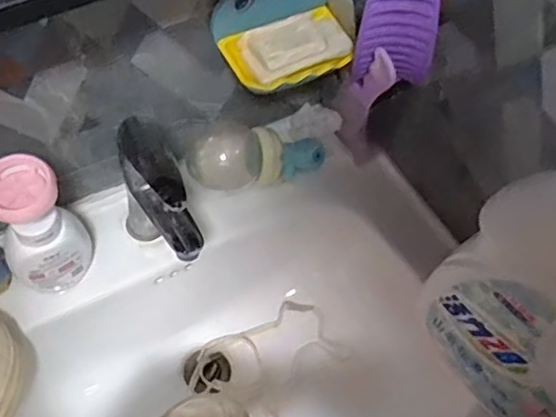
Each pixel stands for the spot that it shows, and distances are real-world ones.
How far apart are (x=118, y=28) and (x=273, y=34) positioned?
146 millimetres

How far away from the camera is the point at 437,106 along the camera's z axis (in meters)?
0.647

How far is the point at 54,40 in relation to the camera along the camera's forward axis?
517 millimetres

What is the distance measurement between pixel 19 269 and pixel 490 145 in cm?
47.2

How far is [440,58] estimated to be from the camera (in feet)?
2.039

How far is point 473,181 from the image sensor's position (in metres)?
0.657

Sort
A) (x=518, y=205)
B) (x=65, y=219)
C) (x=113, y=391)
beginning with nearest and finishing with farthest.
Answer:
(x=518, y=205), (x=65, y=219), (x=113, y=391)

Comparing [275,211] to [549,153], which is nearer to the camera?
[549,153]

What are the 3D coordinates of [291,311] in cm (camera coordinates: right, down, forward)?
(1.6, 13.0, 76.9)

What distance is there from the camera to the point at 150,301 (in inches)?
29.05

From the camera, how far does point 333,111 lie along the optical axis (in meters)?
0.736

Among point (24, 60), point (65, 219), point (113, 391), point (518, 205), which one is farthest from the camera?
point (113, 391)

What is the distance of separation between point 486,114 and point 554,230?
183 millimetres

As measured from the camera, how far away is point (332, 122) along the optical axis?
739 mm

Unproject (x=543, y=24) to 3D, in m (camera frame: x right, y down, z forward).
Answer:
(0.203, -0.141, 0.512)

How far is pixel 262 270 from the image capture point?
76.2cm

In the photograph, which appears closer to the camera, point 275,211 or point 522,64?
point 522,64

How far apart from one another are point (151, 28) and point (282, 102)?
0.209m

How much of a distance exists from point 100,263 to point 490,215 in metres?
0.429

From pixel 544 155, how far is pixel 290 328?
35.3 centimetres

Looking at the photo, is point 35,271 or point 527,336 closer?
point 527,336

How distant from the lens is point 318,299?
750 mm

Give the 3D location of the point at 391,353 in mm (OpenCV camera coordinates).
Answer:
(124, 160, 687)
